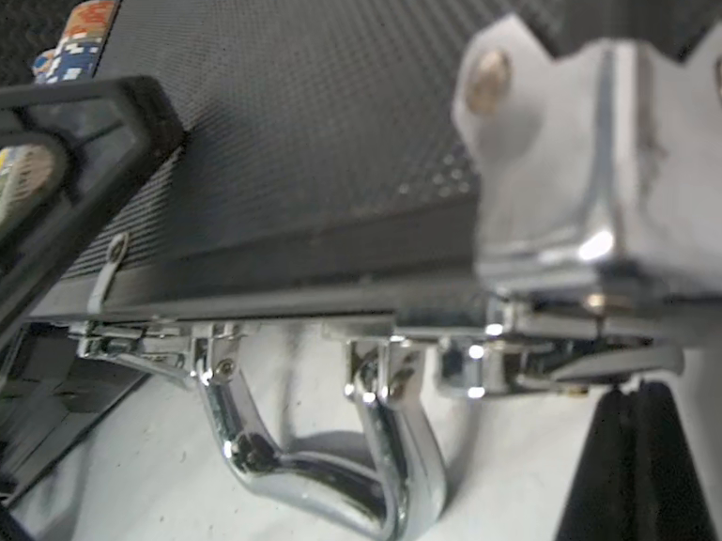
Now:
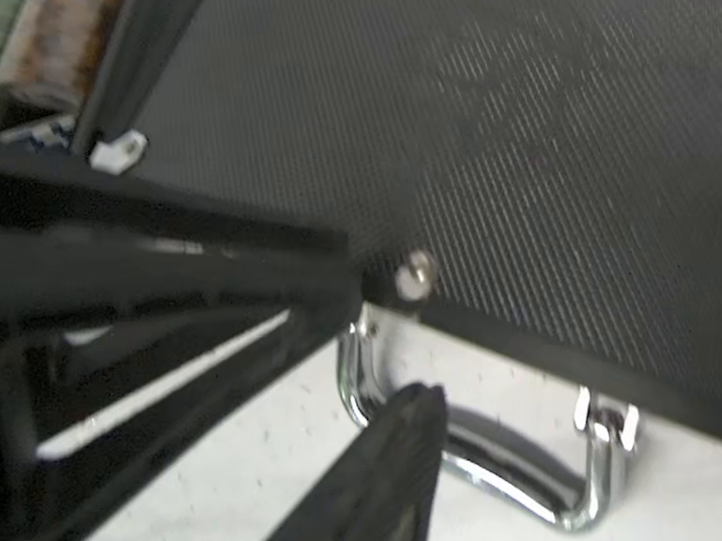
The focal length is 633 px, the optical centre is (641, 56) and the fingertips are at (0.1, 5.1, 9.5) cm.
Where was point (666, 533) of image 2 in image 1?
[513, 517]
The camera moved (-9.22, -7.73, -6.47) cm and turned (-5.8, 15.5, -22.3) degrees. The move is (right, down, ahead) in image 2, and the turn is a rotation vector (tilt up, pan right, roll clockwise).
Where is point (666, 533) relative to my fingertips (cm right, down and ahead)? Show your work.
Same point in image 1: (513, 517)
Lens distortion: small
Corrected for the turn = (513, 517) rotated by (5.8, -15.5, 22.3) degrees = (166, 359)
Parallax in x = 166 - 666 = -500 px
Pixels from centre = 166 - 641 = -475 px
Depth = (focal length * move right - pixels from centre * move ahead) / parallax = (633 * (-9.22) - (-475) * (-6.47)) / (-500) = (-5836.26 - 3073.25) / (-500) = -8909.51 / (-500) = 17.8 cm
Right of the camera ≈ 0.7 cm
Down from the camera ≈ 12.5 cm
Offset = (right, down, depth) - fingertips = (0.7, 12.5, 17.8) - (0.1, 5.1, 9.5) = (0.6, 7.4, 8.3) cm
Would closing now pinch that exact spot? no
